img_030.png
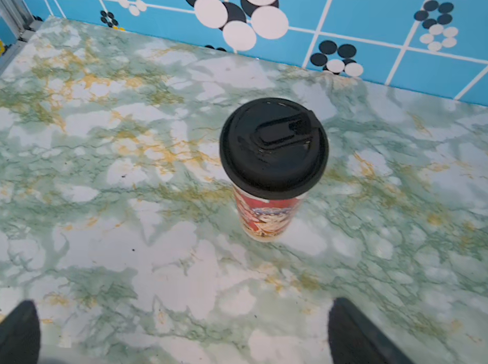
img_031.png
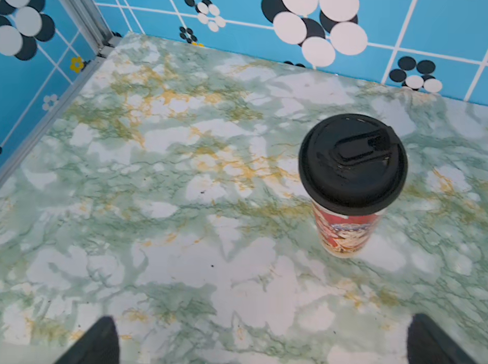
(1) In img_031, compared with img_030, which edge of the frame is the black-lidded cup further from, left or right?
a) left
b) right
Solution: a
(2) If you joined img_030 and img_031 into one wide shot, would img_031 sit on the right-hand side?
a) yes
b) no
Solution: b
